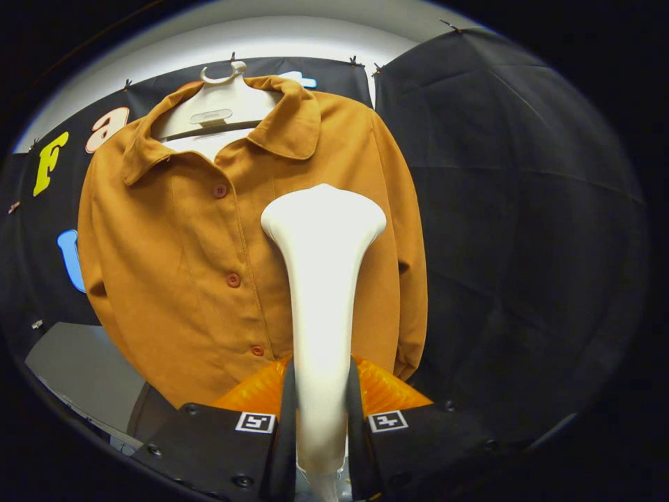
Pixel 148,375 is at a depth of 15.7 cm.
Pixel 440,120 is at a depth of 59.9 cm.
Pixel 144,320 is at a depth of 16.8 cm.
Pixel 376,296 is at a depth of 24.6 cm.
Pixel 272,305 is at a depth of 21.0 cm.
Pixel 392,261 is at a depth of 25.2 cm.
